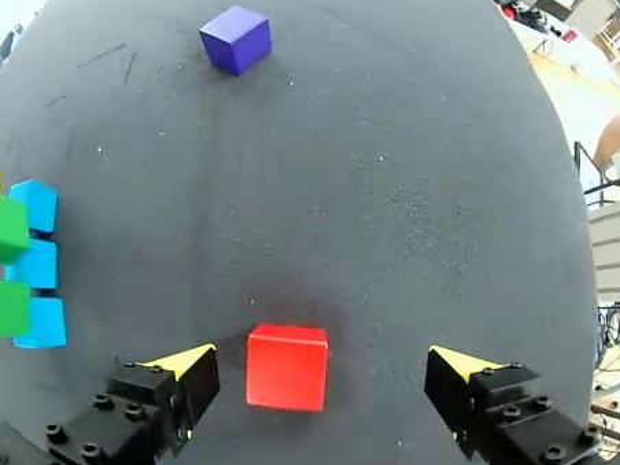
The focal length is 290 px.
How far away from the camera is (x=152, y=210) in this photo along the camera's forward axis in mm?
141

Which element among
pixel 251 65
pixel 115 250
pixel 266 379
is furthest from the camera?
pixel 251 65

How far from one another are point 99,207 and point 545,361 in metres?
0.295

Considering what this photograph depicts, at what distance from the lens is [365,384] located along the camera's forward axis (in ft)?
0.410

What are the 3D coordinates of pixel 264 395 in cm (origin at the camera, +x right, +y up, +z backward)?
(-1.8, -6.2, -9.7)

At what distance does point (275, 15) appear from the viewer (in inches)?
6.74

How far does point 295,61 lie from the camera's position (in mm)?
161

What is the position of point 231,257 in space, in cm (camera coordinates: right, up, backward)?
(-3.8, -1.2, -13.7)

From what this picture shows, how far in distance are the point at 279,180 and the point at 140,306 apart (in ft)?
0.328

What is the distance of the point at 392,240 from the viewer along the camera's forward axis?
0.139 m

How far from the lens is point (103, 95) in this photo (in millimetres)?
159

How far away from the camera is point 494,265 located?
0.136 meters

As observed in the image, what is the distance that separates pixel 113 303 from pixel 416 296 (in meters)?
0.164

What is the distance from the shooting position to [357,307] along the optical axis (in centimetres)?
13.3

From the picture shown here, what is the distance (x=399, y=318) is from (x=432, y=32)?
0.689ft

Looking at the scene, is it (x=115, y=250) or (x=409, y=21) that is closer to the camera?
(x=115, y=250)

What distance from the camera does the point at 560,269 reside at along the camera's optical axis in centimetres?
13.6

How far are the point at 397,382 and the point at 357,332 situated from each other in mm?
34

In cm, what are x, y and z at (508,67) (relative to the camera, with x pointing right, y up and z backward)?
(16.1, 13.9, -16.8)

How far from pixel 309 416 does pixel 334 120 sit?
15.7 cm

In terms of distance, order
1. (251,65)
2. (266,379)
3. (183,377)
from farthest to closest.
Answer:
(251,65), (266,379), (183,377)

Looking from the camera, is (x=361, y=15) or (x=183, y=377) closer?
(x=183, y=377)

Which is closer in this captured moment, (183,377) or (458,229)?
(183,377)
